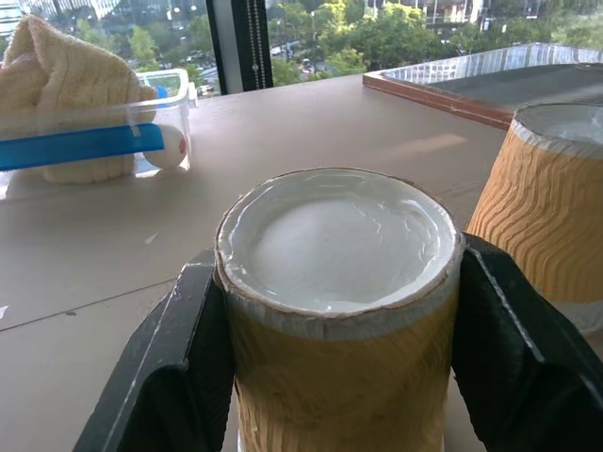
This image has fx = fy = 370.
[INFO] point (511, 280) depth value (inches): 2.7
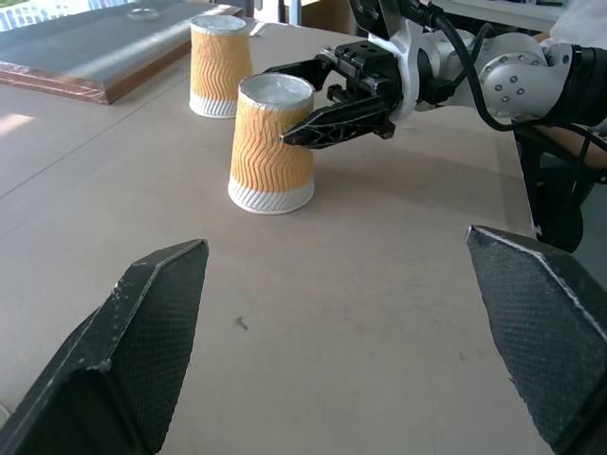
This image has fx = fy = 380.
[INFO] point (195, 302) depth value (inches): 3.6
